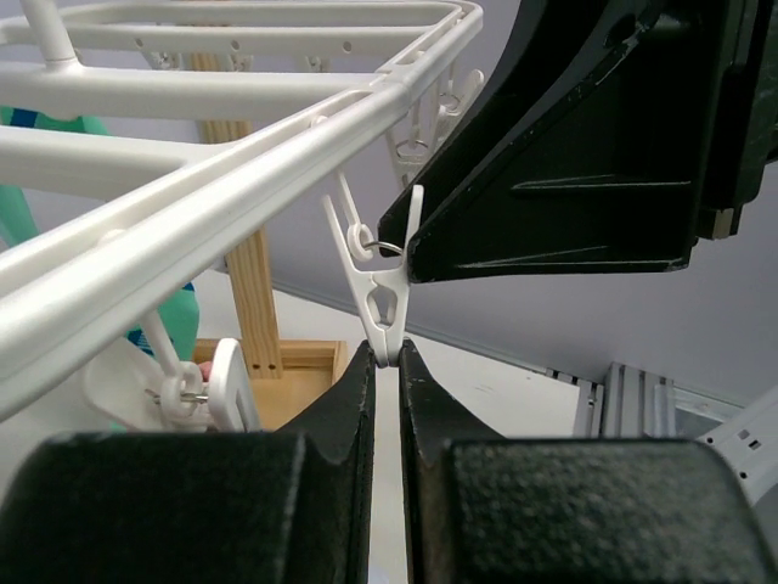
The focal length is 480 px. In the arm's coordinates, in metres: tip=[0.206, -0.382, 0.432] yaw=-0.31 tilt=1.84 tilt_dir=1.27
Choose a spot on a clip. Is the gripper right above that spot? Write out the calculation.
Clip: pixel (384, 337)
Going straight down, the gripper lands at: (387, 352)
Gap right in the image ≈ -0.001 m
Gap up in the image ≈ -0.004 m
Image right, in the arm's axes = (cos(yaw), sin(yaw)) = (cos(-0.31), sin(-0.31)) = (0.952, -0.305)
Image up, in the arm's axes = (-sin(yaw), cos(yaw)) = (0.305, 0.952)
Move = gap right × image right + gap up × image up = -0.001 × (0.952, -0.305) + (-0.004) × (0.305, 0.952) = (-0.002, -0.004) m
Goal = tip + move = (0.206, -0.382) + (-0.002, -0.004) = (0.204, -0.386) m
Distance to move = √((-0.002)² + (-0.004)²) = 0.004 m
Lined up (within 0.02 m)? 0.004 < 0.02, so yes
